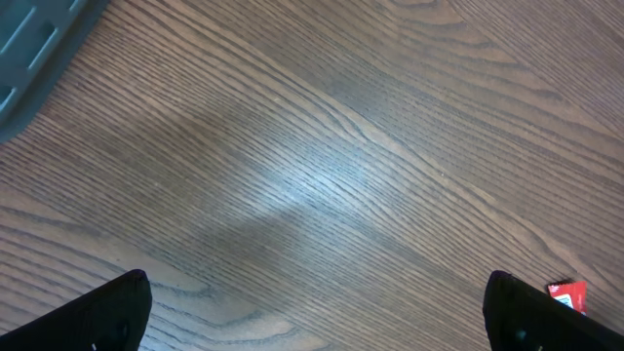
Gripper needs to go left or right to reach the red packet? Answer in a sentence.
Relative to my fingers, the red packet is on my right.
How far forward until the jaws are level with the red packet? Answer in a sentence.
In the pointing direction, the distance still to close between the jaws and the red packet is 13.7cm.
